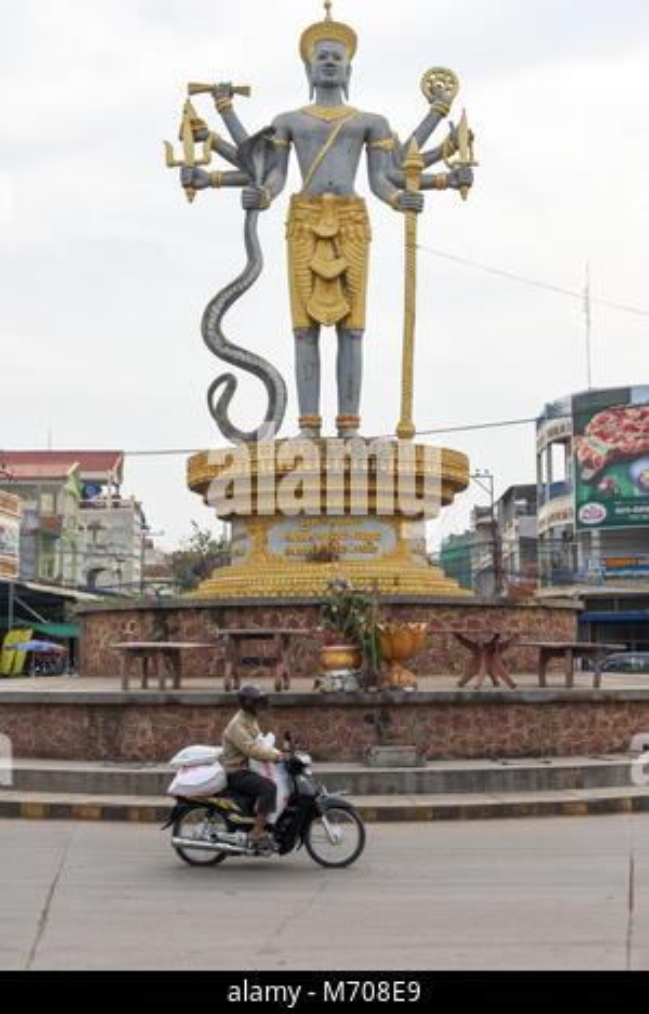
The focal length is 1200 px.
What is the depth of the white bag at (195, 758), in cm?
800.0
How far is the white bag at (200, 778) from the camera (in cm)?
784.8
